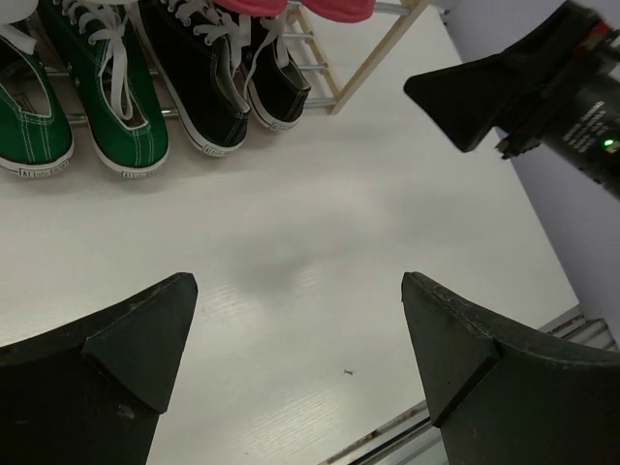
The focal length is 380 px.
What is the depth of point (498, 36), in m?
0.797
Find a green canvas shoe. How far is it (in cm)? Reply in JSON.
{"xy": [93, 38], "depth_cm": 32.6}
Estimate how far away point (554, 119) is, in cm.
25.4
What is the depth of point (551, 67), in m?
0.225
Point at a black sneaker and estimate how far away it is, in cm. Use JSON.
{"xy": [195, 44], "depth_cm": 39.3}
